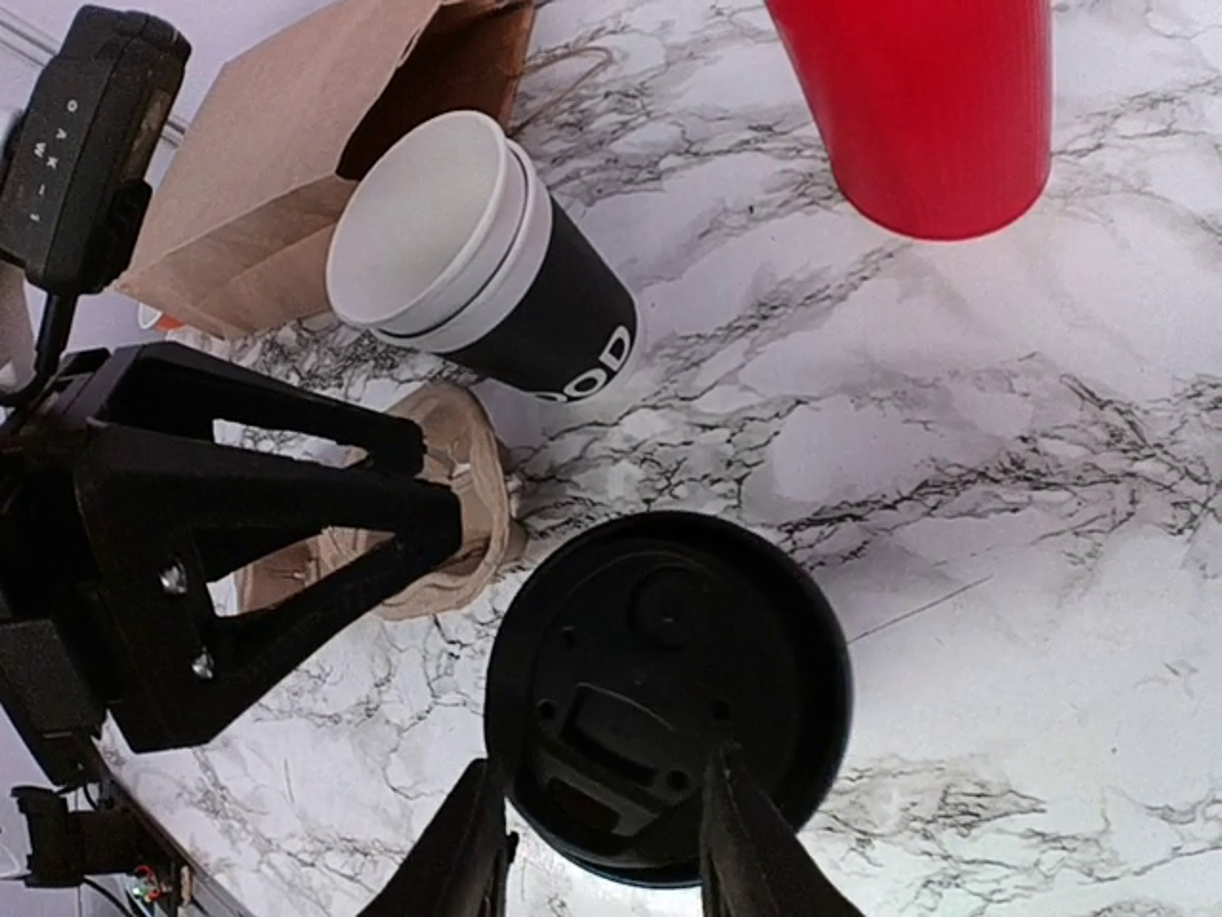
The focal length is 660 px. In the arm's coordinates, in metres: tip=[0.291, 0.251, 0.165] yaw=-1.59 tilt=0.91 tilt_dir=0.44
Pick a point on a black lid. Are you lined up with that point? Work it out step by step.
Black lid: at (669, 639)
Where the gripper would land, going straight down: (709, 752)
Gap right in the image ≈ -0.007 m
Gap up in the image ≈ 0.026 m
Image right, in the arm's axes = (cos(yaw), sin(yaw)) = (cos(-1.59), sin(-1.59)) = (-0.019, -1.000)
Image up, in the arm's axes = (-sin(yaw), cos(yaw)) = (1.000, -0.019)
Move = gap right · image right + gap up · image up = -0.007 · (-0.019, -1.000) + 0.026 · (1.000, -0.019) = (0.026, 0.007) m
Target = tip + move = (0.291, 0.251) + (0.026, 0.007) = (0.317, 0.258) m
Length of the move = √(0.026² + 0.007²) = 0.027 m
Lined up (within 0.02 m)? 0.027 ≥ 0.02, so no
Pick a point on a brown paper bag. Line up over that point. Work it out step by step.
Brown paper bag: at (308, 109)
Where the gripper would land, going straight down: (709, 752)
Gap right in the image ≈ -0.216 m
Gap up in the image ≈ 0.323 m
Image right, in the arm's axes = (cos(yaw), sin(yaw)) = (cos(-1.59), sin(-1.59)) = (-0.019, -1.000)
Image up, in the arm's axes = (-sin(yaw), cos(yaw)) = (1.000, -0.019)
Move = gap right · image right + gap up · image up = -0.216 · (-0.019, -1.000) + 0.323 · (1.000, -0.019) = (0.327, 0.210) m
Target = tip + move = (0.291, 0.251) + (0.327, 0.210) = (0.618, 0.461) m
Length of the move = √(0.327² + 0.210²) = 0.389 m
Lined up to begin with (within 0.02 m)? 0.389 ≥ 0.02, so no
